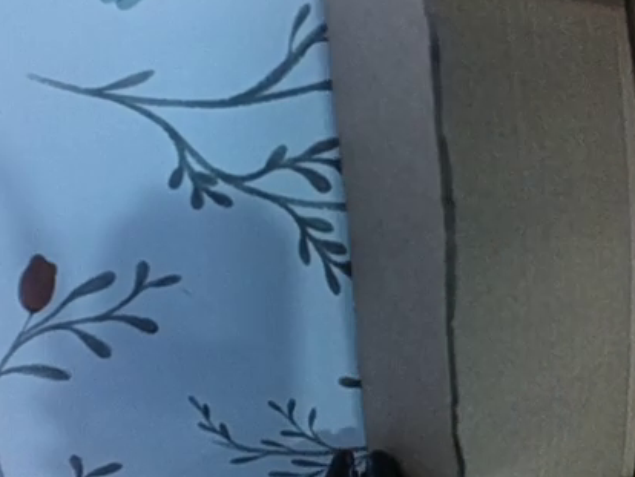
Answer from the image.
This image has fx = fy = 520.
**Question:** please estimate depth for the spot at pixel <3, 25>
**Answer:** approx. 0.09 m

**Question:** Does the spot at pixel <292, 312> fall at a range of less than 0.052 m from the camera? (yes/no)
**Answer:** no

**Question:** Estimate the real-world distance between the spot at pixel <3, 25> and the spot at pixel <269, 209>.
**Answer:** approx. 0.07 m

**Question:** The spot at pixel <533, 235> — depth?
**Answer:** approx. 0.12 m

